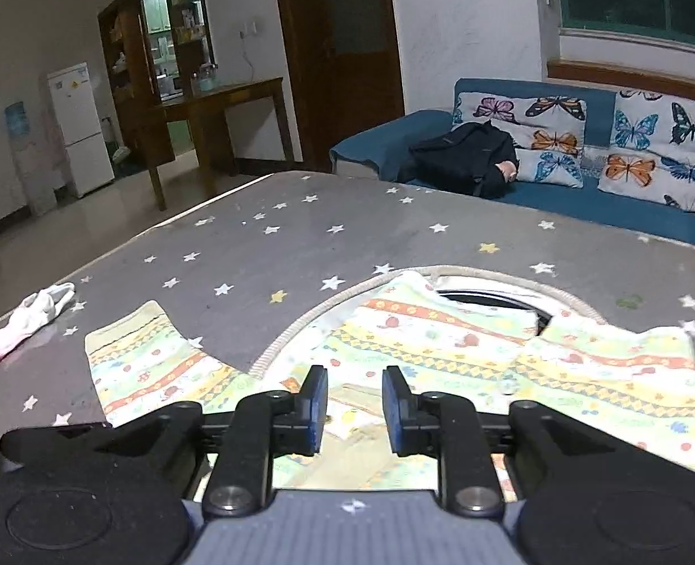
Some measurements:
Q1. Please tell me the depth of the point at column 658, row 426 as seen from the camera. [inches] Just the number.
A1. 8.8

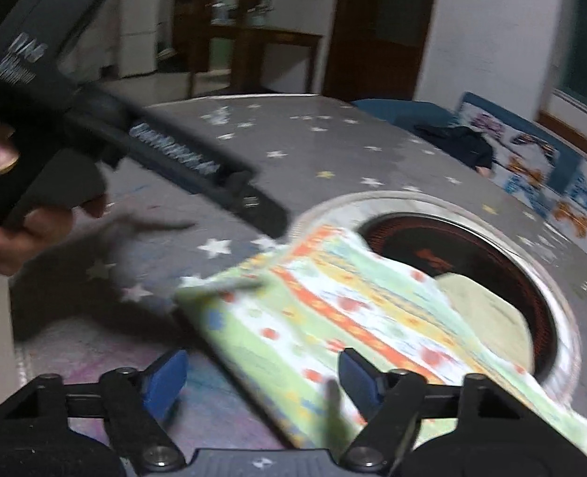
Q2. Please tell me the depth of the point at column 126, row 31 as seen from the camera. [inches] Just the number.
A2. 139.3

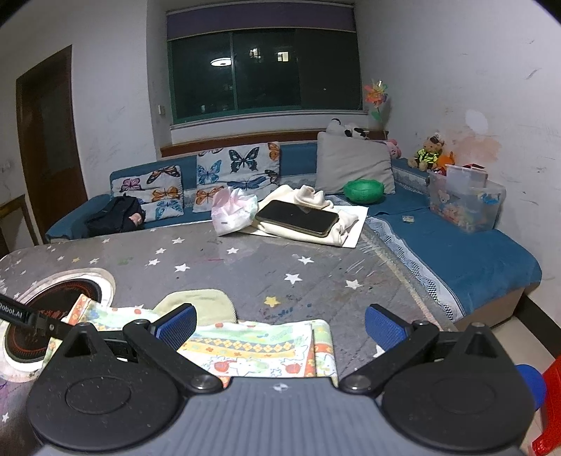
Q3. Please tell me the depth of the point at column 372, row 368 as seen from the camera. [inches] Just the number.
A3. 2.4

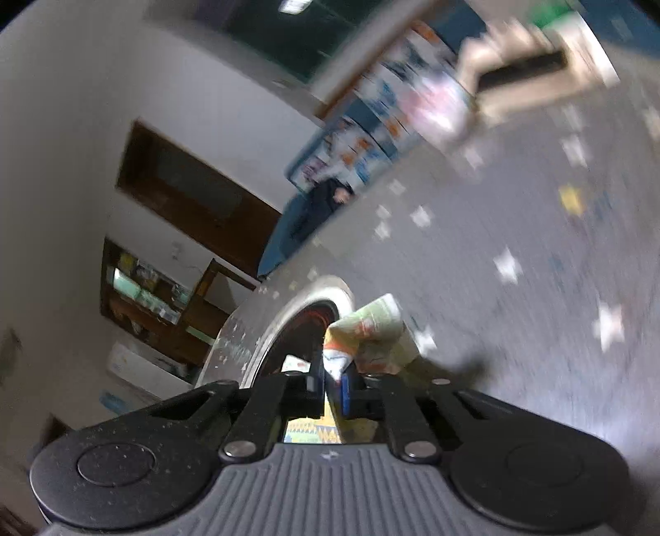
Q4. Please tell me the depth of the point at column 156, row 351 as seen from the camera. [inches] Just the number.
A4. 179.6

